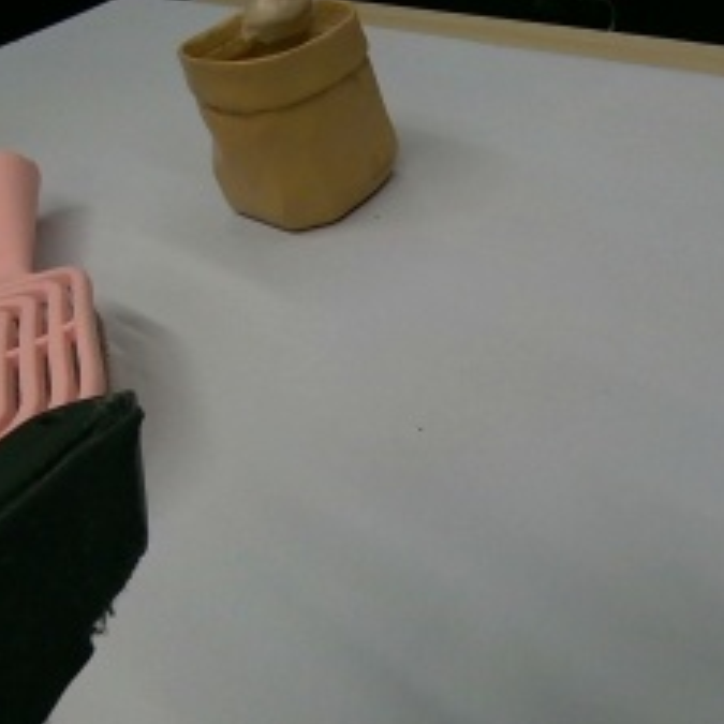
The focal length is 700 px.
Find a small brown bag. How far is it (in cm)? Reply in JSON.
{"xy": [287, 98], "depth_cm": 26.9}
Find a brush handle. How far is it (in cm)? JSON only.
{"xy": [4, 175], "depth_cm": 31.5}
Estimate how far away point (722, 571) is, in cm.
17.6
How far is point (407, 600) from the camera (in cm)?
18.1
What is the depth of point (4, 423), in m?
0.200
